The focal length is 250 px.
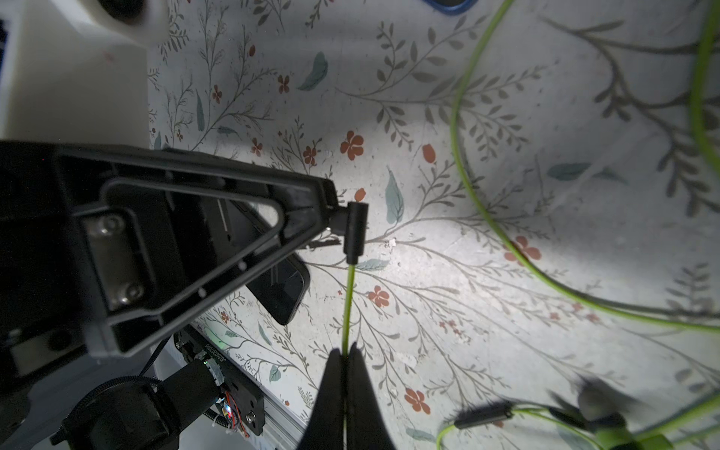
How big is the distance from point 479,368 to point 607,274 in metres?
0.077

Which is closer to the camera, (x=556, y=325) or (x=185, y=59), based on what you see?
(x=556, y=325)

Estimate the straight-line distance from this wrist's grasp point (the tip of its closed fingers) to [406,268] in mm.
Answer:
74

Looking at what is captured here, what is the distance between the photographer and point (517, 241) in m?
0.120

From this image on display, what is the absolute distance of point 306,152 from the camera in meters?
0.179

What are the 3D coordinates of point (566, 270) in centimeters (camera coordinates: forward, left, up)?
(11.2, -9.6, -2.0)

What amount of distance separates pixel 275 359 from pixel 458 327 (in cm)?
20.3

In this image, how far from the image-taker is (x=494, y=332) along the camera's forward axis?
13.5 cm

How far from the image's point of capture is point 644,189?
0.093 meters

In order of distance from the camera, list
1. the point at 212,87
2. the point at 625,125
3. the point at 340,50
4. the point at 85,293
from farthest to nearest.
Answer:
the point at 212,87
the point at 340,50
the point at 625,125
the point at 85,293

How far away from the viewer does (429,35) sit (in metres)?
0.120

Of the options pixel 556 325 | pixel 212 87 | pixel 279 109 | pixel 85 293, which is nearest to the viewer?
pixel 85 293

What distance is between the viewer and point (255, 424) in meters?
0.316

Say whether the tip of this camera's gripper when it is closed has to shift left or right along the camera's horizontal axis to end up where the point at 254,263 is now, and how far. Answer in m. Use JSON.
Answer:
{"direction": "left", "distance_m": 0.031}

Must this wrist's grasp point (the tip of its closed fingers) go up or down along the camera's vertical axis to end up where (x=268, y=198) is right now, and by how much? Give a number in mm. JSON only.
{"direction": "up", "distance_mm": 57}

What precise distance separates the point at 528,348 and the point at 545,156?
0.289ft

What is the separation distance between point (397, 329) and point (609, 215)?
122 mm

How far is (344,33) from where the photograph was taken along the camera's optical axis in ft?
0.470

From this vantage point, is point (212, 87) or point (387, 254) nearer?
point (387, 254)

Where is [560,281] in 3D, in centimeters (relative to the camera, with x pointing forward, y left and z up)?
(11.4, -9.5, -2.5)

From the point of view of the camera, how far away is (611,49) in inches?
3.54

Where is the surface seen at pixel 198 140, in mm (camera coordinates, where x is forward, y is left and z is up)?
(253, 150, 75)

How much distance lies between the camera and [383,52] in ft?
0.439

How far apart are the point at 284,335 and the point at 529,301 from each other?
0.208 m

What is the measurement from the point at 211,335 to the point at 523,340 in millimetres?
366

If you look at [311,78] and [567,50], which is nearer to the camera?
[567,50]

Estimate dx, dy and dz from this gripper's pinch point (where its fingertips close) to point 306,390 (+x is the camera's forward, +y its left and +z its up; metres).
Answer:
(0.153, 0.042, -0.105)
